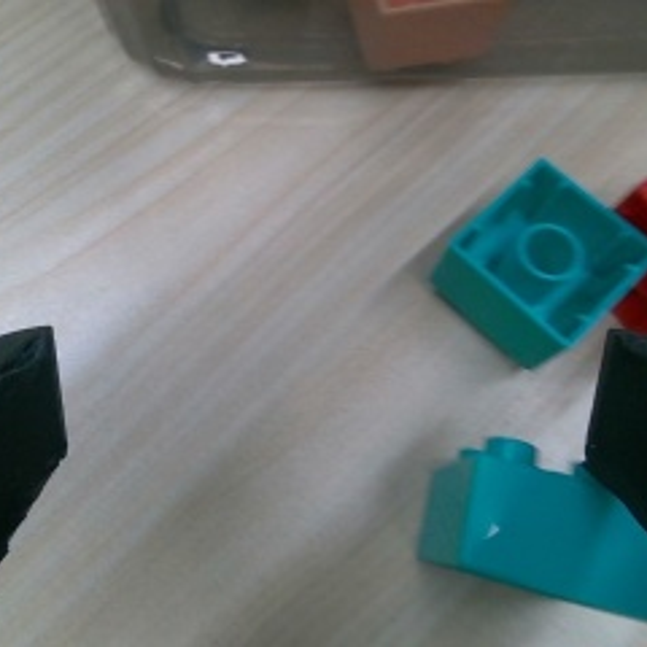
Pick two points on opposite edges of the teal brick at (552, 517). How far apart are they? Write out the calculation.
True size ≈ 2.1 cm
Endpoints: (532, 591), (565, 474)
Size in pixels = √((565 − 532)² + (591 − 474)²) = 122 px
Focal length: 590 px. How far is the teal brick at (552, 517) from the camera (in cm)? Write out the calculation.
Depth = focal length × true size / size in pixels = 590 × 2.1 / 122 = 10.2 cm
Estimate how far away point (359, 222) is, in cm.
14.9
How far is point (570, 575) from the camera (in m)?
0.10
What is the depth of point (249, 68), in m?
0.16
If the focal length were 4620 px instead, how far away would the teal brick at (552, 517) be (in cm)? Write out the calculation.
Depth = focal length × true size / size in pixels = 4620 × 2.1 / 122 = 79.5 cm
